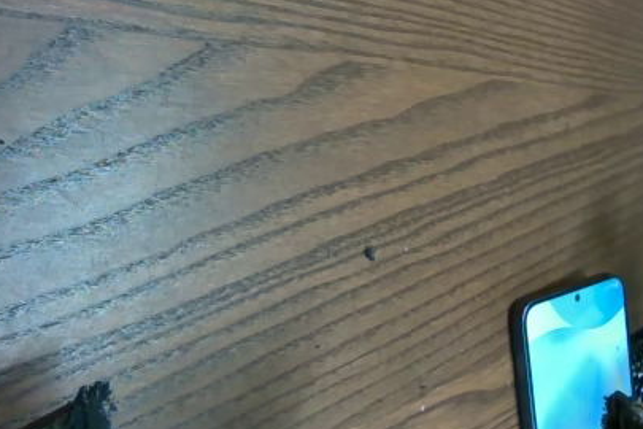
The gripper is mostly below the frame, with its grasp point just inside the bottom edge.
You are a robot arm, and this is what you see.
the phone at (567,385) lateral offset from jaws: right 9.5 cm
forward distance from fingertips along the gripper's pointing direction to the phone at (567,385): 11.3 cm
